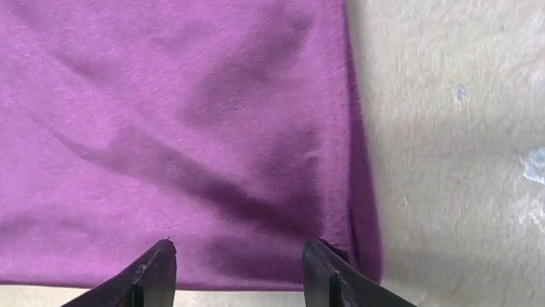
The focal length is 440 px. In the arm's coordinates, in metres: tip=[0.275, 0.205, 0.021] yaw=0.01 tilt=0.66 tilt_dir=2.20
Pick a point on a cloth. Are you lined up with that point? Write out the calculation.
Cloth: pixel (75, 105)
Spot straight below the gripper: (253, 233)
Offset right in the picture ~ -0.076 m
Offset up in the picture ~ 0.042 m
Picture right, in the arm's axes = (cos(yaw), sin(yaw)) = (cos(0.01), sin(0.01)) = (1.000, 0.010)
Picture up, in the arm's axes = (-sin(yaw), cos(yaw)) = (-0.010, 1.000)
Move = offset right * picture right + offset up * picture up = -0.076 * (1.000, 0.010) + 0.042 * (-0.010, 1.000) = (-0.076, 0.041) m
New position = tip + move = (0.275, 0.205) + (-0.076, 0.041) = (0.199, 0.246) m
Length of the move = sqrt((-0.076)**2 + 0.041**2) = 0.086 m
Lined up (within 0.02 m)? 0.086 >= 0.02, so no
